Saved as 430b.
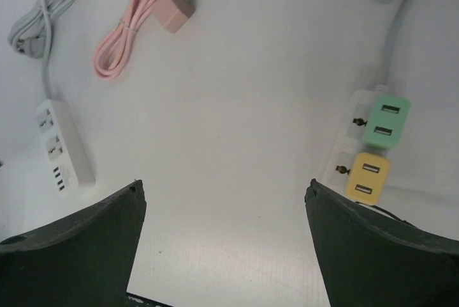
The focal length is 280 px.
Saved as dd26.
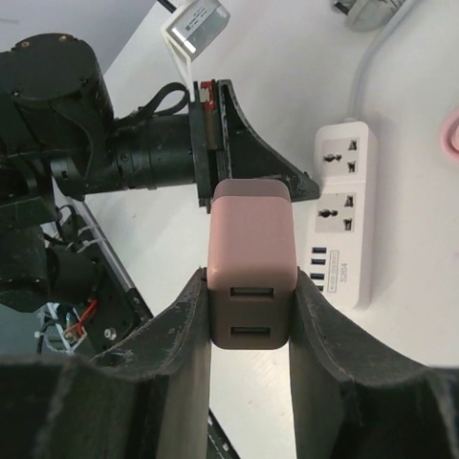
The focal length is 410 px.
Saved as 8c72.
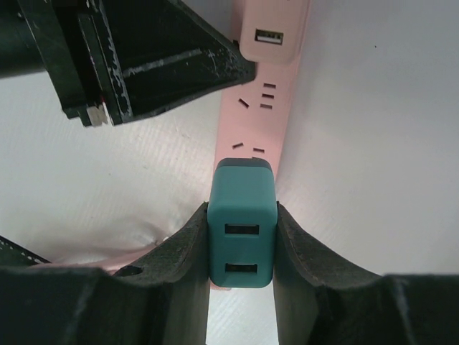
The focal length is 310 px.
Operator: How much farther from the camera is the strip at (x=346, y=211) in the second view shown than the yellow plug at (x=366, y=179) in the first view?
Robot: 11.6 centimeters.
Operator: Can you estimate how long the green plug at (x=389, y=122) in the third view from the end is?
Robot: 4.3 centimeters.
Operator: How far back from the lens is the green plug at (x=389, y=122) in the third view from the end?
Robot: 21.9 centimeters.
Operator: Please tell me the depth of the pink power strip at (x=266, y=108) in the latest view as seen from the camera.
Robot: 19.4 centimeters.
